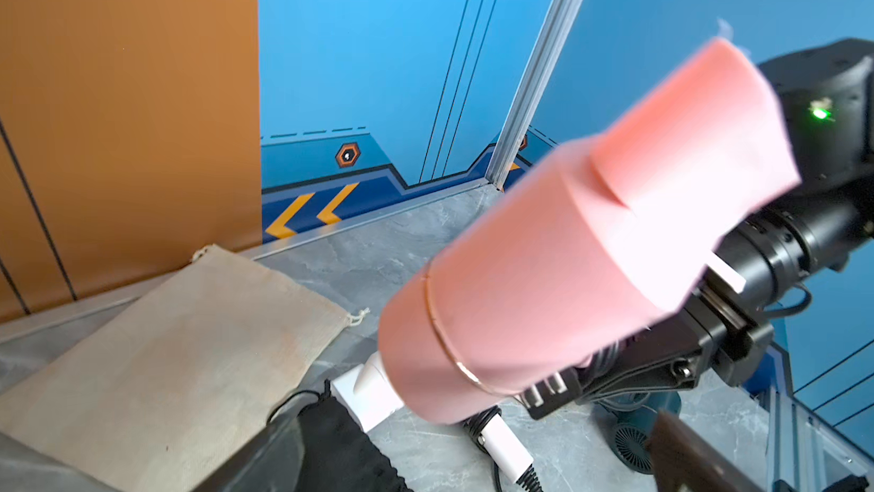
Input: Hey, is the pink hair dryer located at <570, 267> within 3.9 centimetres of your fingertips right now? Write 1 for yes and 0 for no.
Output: 0
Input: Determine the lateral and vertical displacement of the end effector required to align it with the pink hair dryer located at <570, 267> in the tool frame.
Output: right by 2.7 centimetres, up by 3.2 centimetres
